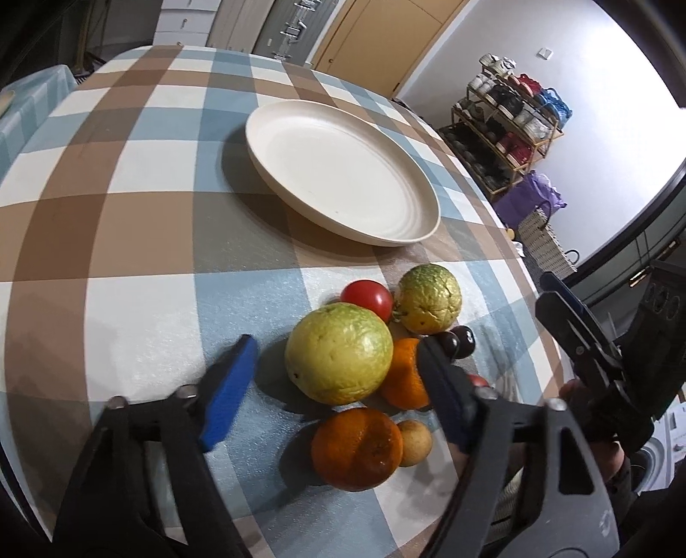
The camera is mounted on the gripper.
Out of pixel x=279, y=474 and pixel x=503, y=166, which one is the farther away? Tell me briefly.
Pixel x=503, y=166 is farther.

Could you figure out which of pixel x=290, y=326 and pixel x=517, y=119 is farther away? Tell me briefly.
Pixel x=517, y=119, by depth.

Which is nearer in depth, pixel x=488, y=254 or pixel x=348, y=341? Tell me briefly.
That would be pixel x=348, y=341.

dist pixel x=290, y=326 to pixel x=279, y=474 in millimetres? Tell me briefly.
My estimate is 90 mm.

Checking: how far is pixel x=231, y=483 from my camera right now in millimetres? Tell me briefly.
Around 93 mm.

